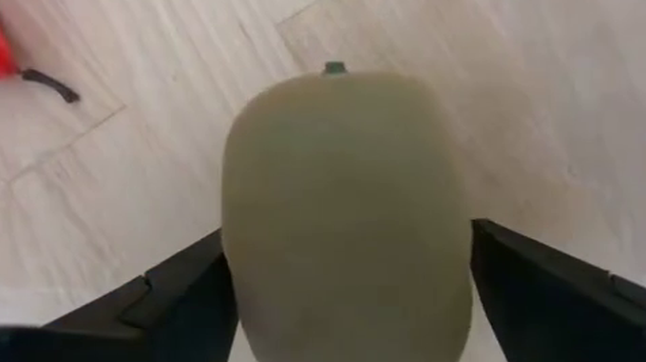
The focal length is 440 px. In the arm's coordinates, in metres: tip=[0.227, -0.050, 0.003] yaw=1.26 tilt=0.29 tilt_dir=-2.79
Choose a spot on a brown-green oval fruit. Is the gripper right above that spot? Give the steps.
Brown-green oval fruit: pixel (345, 228)
Spot straight below the gripper: (356, 236)
Gap right in the image ≈ 0.001 m
Gap up in the image ≈ 0.011 m
Image right, in the arm's axes = (cos(yaw), sin(yaw)) = (cos(1.26), sin(1.26)) = (0.306, 0.952)
Image up, in the arm's axes = (-sin(yaw), cos(yaw)) = (-0.952, 0.306)
Move = gap right · image right + gap up · image up = 0.001 · (0.306, 0.952) + 0.011 · (-0.952, 0.306) = (-0.010, 0.004) m
Target = tip + move = (0.227, -0.050) + (-0.010, 0.004) = (0.217, -0.046) m
Length of the move = √((-0.010)² + 0.004²) = 0.011 m
Lined up (within 0.02 m)? 0.011 < 0.02, so yes
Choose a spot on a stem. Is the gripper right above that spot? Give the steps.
Stem: pixel (49, 83)
Spot straight below the gripper: (356, 236)
Gap right in the image ≈ -0.088 m
Gap up in the image ≈ 0.039 m
Image right, in the arm's axes = (cos(yaw), sin(yaw)) = (cos(1.26), sin(1.26)) = (0.306, 0.952)
Image up, in the arm's axes = (-sin(yaw), cos(yaw)) = (-0.952, 0.306)
Move = gap right · image right + gap up · image up = -0.088 · (0.306, 0.952) + 0.039 · (-0.952, 0.306) = (-0.064, -0.072) m
Target = tip + move = (0.227, -0.050) + (-0.064, -0.072) = (0.163, -0.122) m
Length of the move = √((-0.064)² + (-0.072)²) = 0.096 m
Lined up (within 0.02 m)? 0.096 ≥ 0.02, so no
